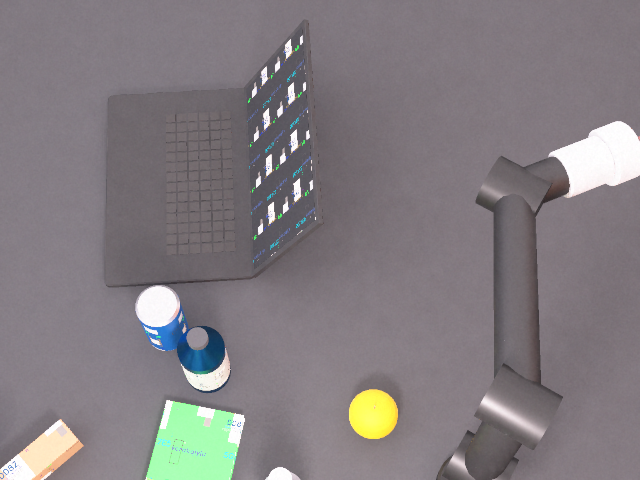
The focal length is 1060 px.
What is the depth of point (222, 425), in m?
1.593
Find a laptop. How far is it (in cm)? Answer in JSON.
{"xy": [213, 176], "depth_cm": 177.2}
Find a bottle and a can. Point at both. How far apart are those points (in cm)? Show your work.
Bottle: at (204, 359), depth ~ 151.9 cm
Can: at (161, 316), depth ~ 155.6 cm
Difference in the image plane ~ 8.9 cm
Depth difference = 155.6 - 151.9 = 3.7 cm
Total distance = sqrt(difference in the image plane**2 + depth difference**2) = sqrt(8.9**2 + 3.7**2) = 9.6 cm
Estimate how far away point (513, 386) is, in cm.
123.3
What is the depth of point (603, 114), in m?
1.834
